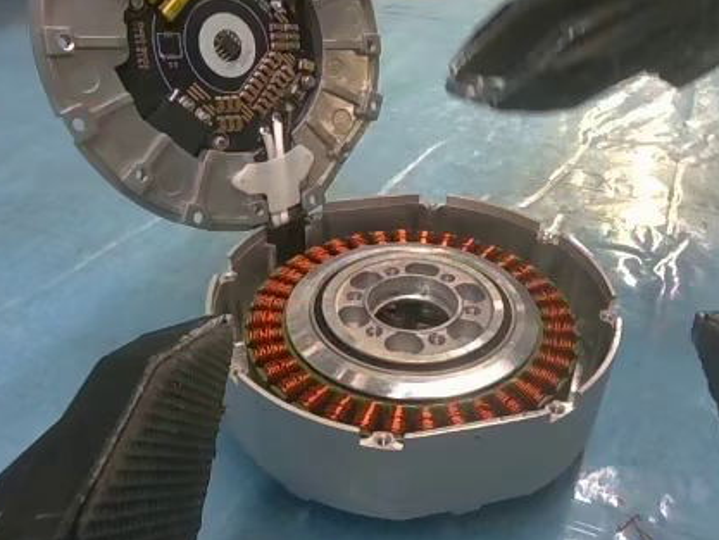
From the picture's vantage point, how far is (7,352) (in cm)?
19.3

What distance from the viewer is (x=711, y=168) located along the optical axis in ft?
1.00

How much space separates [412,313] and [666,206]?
0.526ft

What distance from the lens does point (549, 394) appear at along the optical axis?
0.14 m

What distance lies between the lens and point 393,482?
12.7 cm

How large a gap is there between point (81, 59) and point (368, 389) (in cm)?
9.4

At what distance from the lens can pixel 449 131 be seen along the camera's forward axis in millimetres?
335

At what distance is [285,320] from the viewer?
16.1 cm

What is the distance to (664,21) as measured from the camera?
0.21 m

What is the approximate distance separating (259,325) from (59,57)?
2.84 inches

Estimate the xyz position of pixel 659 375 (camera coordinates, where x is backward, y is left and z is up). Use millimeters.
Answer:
(-191, -87, -31)

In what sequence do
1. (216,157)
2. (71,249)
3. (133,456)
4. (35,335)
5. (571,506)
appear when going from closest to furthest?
(133,456), (571,506), (216,157), (35,335), (71,249)

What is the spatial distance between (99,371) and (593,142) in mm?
295

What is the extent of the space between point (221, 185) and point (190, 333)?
8.9 cm

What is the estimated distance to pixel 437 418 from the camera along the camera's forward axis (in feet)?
0.44

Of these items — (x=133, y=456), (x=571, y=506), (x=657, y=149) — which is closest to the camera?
(x=133, y=456)

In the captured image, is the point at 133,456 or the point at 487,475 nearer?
the point at 133,456

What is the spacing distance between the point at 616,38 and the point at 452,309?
108 mm

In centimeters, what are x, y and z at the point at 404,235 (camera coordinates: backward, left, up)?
(-18.9, -1.3, 1.0)

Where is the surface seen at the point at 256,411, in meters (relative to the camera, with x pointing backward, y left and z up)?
(-0.134, 0.020, -0.028)

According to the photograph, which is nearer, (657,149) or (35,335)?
(35,335)

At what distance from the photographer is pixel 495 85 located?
218 millimetres

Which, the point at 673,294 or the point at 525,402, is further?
the point at 673,294
